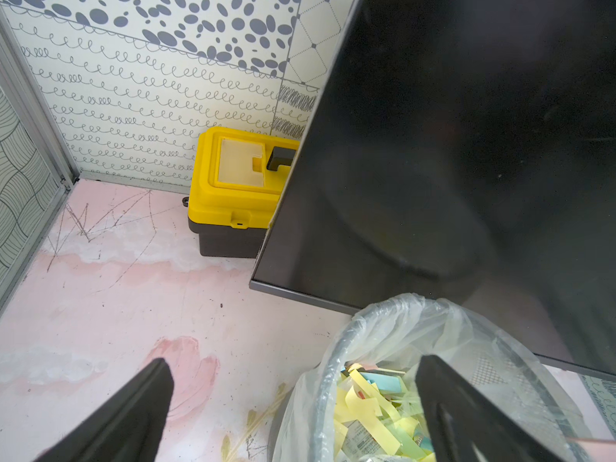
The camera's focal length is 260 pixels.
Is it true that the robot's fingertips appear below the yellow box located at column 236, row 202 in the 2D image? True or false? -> true
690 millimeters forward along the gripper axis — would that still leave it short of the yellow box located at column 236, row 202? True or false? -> false
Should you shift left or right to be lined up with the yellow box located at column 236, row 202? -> left
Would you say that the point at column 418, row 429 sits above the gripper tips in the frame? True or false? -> false
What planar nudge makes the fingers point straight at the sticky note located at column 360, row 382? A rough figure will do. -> right 86 millimeters; down 242 millimeters
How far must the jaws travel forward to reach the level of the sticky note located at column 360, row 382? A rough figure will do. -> roughly 156 millimeters
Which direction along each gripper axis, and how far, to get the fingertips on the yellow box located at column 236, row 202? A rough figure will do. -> left 85 millimeters; down 56 millimeters; forward 290 millimeters
